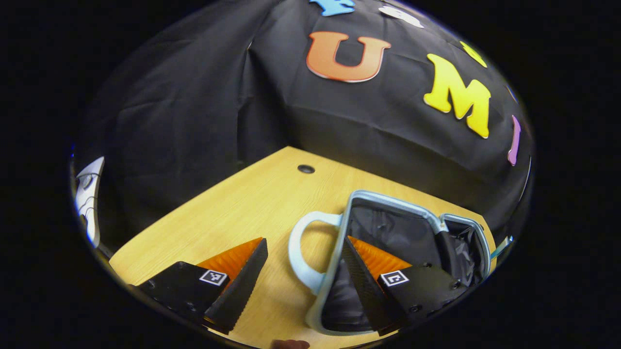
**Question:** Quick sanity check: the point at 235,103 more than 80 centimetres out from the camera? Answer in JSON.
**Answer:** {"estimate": false}

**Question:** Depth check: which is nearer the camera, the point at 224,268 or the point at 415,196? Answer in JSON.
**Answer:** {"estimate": "point at 224,268"}

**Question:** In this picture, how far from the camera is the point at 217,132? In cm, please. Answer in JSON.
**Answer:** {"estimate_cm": 43.7}

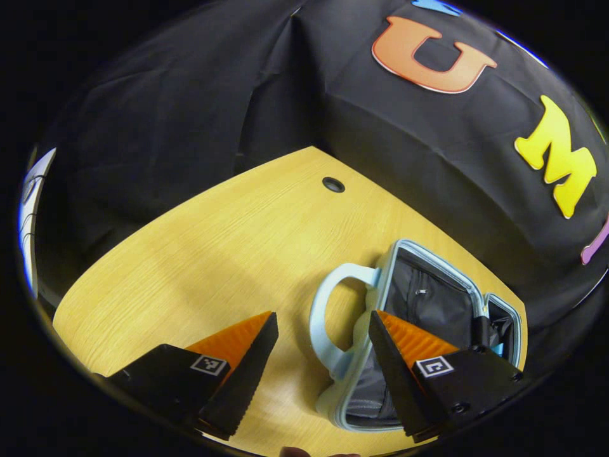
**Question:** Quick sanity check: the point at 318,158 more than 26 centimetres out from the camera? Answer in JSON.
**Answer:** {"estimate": true}

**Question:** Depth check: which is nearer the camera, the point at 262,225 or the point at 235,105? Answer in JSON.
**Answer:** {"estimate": "point at 262,225"}

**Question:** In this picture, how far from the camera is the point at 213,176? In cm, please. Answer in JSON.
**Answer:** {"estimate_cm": 47.8}

